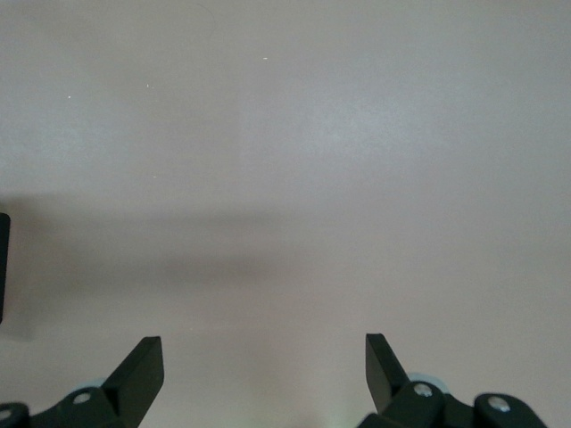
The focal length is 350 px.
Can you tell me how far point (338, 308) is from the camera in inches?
24.88

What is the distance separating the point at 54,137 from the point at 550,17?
846mm

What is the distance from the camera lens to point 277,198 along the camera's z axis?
60.5cm

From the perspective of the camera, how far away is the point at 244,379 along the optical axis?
66.1cm

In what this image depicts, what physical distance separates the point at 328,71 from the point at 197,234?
0.360m

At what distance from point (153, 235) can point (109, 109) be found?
23.3cm

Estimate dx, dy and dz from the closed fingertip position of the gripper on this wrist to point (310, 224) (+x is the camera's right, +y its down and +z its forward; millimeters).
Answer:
(50, -44, 446)

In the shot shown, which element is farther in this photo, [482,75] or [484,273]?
[484,273]

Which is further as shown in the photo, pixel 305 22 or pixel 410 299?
pixel 410 299

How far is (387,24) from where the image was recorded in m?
0.552

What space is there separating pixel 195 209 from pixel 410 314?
0.433 metres

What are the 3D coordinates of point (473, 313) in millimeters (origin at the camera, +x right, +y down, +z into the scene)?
(337, 178, 623)

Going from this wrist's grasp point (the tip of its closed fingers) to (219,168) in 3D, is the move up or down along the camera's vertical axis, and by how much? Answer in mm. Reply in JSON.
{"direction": "up", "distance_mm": 142}

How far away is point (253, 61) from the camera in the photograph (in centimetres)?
57.0

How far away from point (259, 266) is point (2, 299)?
1.635 ft

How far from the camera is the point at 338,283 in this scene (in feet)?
2.050

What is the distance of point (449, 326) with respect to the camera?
0.629 m

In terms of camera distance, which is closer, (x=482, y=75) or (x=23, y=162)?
(x=482, y=75)

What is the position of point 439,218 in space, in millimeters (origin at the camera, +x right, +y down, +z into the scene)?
(264, 6, 599)

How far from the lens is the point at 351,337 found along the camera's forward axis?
2.098 feet

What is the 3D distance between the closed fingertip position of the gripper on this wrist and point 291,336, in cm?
50.9

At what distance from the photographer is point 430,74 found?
0.561 metres

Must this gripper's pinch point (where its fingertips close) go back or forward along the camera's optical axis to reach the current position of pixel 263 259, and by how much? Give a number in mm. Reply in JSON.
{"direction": "forward", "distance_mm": 460}

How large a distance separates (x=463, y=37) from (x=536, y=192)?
288 mm

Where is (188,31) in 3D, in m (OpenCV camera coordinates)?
(-0.164, -0.304, 0.567)
